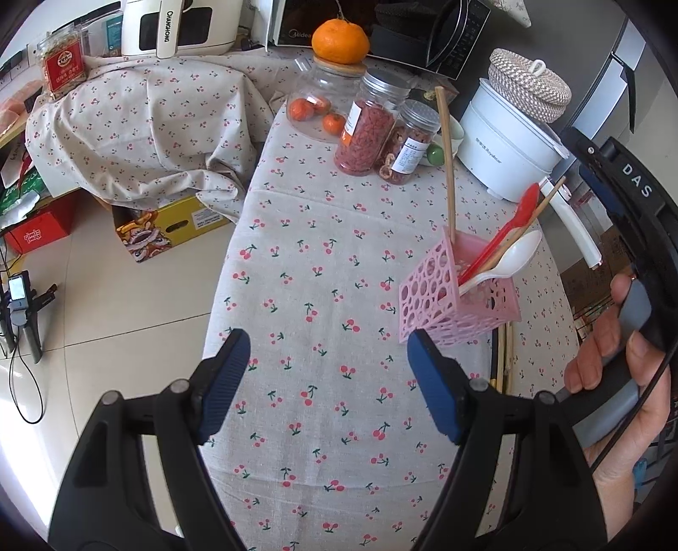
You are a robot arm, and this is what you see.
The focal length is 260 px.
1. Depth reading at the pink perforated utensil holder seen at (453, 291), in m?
0.167
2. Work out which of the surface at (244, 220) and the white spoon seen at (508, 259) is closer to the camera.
white spoon seen at (508, 259)
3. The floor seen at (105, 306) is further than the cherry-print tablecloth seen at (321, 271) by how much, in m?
0.181
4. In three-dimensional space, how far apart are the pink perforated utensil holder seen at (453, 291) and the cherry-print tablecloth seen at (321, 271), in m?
0.137
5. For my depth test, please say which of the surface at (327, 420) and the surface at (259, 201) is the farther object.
surface at (259, 201)
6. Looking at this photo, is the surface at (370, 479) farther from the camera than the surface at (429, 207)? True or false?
false
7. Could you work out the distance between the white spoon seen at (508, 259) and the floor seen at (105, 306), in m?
0.734
